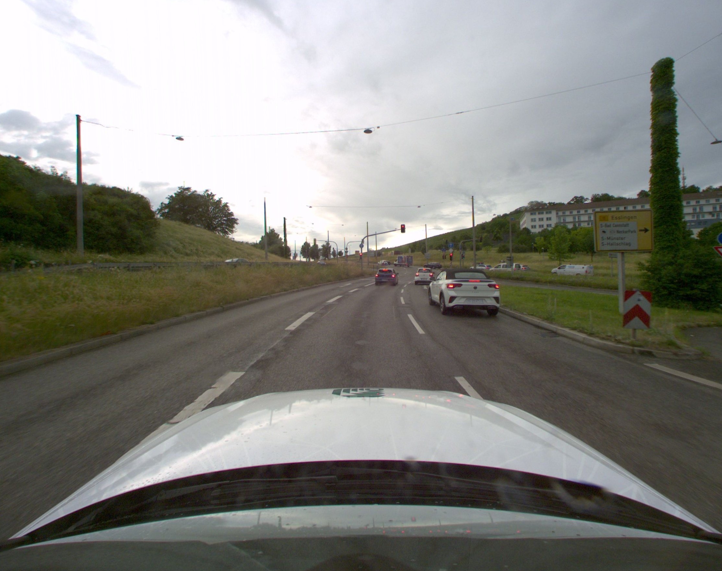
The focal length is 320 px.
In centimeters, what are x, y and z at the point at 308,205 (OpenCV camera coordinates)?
(-856, -1248, 4920)

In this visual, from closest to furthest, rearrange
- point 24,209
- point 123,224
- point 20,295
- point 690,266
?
point 20,295 < point 690,266 < point 24,209 < point 123,224

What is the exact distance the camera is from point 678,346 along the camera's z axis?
6.10 metres

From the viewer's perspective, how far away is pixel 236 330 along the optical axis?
25.3ft

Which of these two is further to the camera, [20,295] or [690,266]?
[690,266]

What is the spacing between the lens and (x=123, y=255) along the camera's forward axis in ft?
86.7

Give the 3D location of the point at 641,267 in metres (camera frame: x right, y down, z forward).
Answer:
(13.68, -0.90, 15.74)

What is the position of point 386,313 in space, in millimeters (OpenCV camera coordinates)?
(806, 909, 10530)

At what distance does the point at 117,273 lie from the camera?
37.4 feet

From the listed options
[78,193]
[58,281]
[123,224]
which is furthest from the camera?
[123,224]

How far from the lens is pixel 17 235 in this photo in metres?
20.3

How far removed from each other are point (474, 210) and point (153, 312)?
48.9m

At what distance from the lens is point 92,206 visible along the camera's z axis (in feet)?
90.5

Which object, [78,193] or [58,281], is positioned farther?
[78,193]

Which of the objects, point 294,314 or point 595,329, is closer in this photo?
point 595,329

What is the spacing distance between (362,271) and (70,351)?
35.8m

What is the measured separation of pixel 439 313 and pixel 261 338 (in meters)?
6.02

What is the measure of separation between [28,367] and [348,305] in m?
9.29

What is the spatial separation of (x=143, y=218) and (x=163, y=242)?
394cm

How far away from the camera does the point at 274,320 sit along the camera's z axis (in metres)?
9.20

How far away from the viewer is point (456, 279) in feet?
32.4

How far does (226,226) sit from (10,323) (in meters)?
68.4

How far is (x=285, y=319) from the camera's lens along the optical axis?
9.11 m
